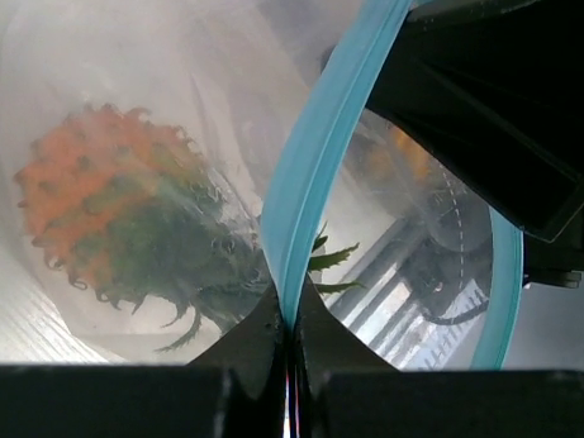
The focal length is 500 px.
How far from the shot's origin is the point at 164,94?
1.156ft

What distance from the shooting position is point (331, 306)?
428mm

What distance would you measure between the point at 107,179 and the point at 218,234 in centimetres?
8.6

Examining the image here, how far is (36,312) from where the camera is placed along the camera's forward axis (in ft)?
1.02

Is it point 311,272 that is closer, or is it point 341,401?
point 341,401

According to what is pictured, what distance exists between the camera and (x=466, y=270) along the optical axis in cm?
50.5

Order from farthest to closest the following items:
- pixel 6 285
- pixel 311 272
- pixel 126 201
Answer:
pixel 311 272
pixel 126 201
pixel 6 285

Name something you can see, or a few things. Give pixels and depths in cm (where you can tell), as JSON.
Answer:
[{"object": "teal-blue zipper strip", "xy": [314, 148]}, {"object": "pineapple", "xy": [120, 212], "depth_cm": 33.3}]

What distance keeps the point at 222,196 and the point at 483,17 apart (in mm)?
273

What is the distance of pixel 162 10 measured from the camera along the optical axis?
0.35 metres

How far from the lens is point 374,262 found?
0.45 m

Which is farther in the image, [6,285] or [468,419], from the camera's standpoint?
[6,285]

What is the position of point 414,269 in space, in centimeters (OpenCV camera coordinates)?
(11.8, 4.8, 47.6)

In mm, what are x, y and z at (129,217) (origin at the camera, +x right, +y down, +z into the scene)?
(-110, -1, 336)

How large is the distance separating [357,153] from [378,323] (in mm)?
155

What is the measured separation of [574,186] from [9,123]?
0.31 m

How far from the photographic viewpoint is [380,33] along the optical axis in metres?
0.12

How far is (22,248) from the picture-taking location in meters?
0.31
